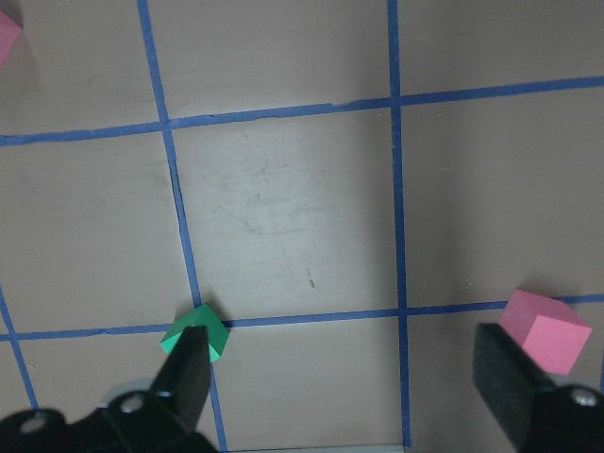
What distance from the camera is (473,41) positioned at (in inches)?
16.78

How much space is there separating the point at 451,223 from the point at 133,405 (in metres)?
0.432

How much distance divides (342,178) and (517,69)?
202 mm

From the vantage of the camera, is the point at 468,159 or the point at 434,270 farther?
the point at 434,270

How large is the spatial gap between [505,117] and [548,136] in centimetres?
5.0

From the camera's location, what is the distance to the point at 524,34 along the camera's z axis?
422 millimetres

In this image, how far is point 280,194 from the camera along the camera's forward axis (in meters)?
0.479

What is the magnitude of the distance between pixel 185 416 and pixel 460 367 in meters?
0.487

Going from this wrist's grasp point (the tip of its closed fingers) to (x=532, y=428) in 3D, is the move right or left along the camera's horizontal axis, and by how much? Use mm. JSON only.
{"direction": "right", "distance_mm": 34}

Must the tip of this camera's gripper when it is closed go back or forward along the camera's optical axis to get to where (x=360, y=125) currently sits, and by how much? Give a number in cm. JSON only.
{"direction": "forward", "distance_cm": 29.5}

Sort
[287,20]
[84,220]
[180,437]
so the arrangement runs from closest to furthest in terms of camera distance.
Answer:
[180,437] < [287,20] < [84,220]

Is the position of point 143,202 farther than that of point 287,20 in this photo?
Yes

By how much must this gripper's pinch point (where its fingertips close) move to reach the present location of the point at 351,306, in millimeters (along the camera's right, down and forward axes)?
(37, 56, 356)

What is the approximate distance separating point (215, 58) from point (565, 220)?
40.5cm

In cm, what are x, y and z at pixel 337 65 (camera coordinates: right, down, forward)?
(2.8, -15.8, 43.8)

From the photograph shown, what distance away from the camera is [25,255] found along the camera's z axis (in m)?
0.511

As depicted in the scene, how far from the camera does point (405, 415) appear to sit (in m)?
0.558

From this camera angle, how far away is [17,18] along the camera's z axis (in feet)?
1.429

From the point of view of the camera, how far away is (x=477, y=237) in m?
0.484

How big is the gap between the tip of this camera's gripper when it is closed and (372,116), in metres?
0.332

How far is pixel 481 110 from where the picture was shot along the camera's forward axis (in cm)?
44.5

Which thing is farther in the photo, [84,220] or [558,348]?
[84,220]

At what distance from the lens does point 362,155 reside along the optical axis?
463 mm

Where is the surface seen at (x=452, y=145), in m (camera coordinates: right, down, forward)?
(0.148, -0.082, 0.456)

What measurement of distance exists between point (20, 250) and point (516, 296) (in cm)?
56.9

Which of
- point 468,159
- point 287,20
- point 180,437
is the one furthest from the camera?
point 468,159

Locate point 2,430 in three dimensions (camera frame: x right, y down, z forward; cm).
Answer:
(-6.5, 4.3, 9.2)
